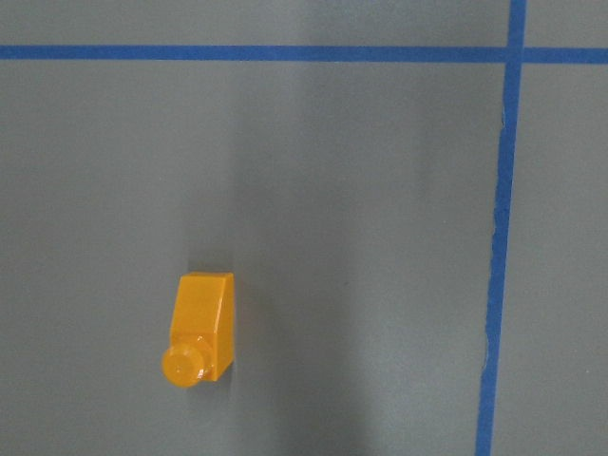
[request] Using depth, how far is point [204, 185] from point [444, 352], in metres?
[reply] 0.203
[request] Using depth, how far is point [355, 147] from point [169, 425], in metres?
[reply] 0.243
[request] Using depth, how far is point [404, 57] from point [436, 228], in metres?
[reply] 0.116
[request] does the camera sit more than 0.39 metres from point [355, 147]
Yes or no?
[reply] no
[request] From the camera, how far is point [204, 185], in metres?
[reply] 0.310
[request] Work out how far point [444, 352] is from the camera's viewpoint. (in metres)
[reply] 0.301
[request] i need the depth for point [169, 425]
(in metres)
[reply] 0.326
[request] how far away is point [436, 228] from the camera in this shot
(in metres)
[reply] 0.296
